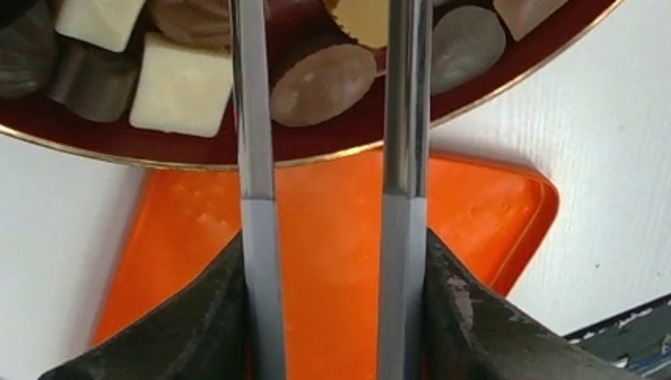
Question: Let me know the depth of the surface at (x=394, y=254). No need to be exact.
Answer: 0.11 metres

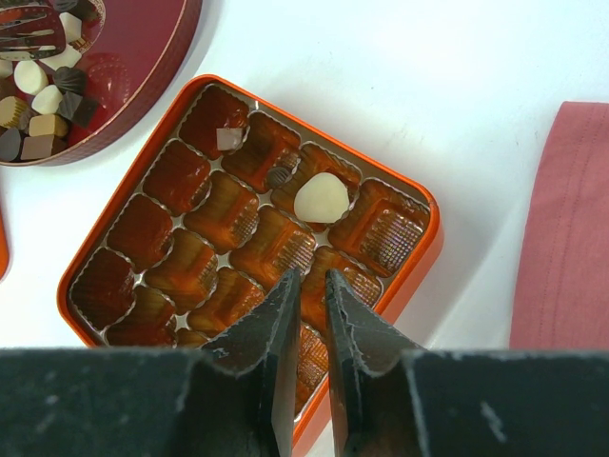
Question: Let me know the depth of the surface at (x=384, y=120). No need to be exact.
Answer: 0.28 metres

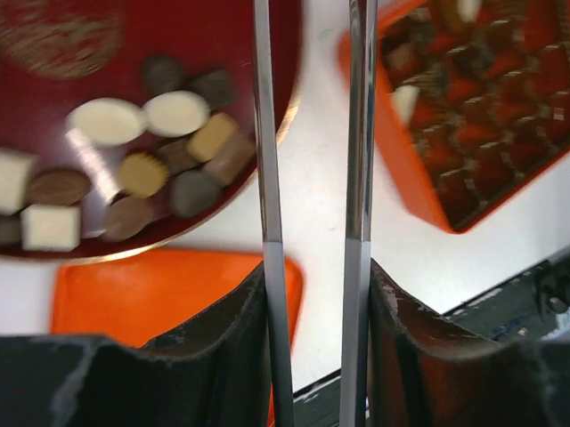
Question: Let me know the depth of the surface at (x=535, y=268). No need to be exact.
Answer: 0.44 metres

